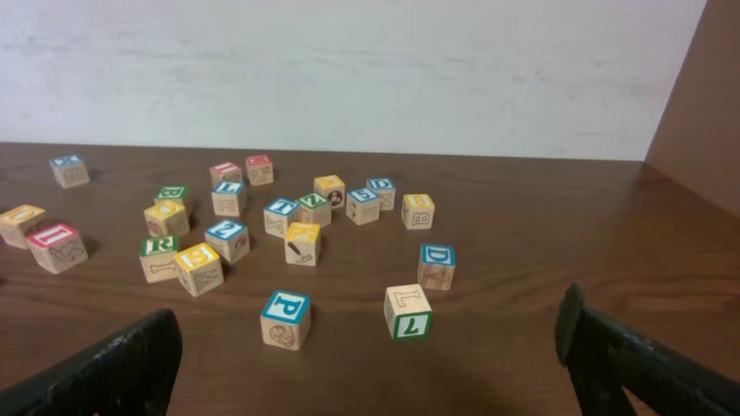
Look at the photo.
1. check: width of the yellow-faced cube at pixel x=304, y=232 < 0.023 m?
no
